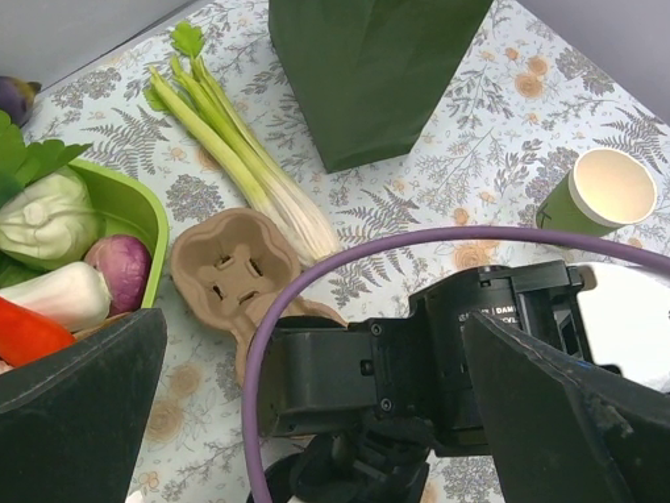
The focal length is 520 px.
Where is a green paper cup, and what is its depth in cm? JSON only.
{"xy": [607, 195], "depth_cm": 51.8}
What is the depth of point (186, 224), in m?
0.550
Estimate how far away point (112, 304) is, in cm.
45.1
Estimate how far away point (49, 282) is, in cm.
39.6
